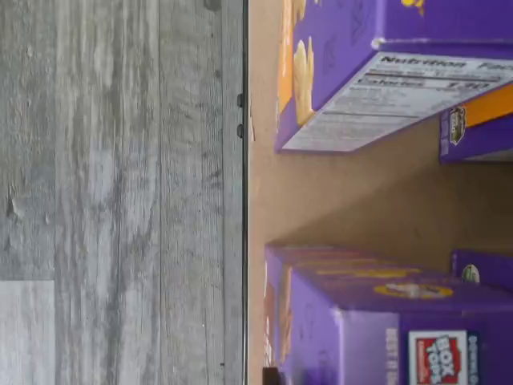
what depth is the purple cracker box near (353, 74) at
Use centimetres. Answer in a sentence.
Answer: Relative to the camera, the purple cracker box near (353, 74) sits at a depth of 12.6 cm.
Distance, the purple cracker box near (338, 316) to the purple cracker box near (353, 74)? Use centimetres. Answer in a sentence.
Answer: The distance of the purple cracker box near (338, 316) from the purple cracker box near (353, 74) is about 6.1 cm.
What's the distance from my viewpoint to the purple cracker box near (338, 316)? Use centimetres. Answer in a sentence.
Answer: The distance between the lens and the purple cracker box near (338, 316) is 10.8 cm.
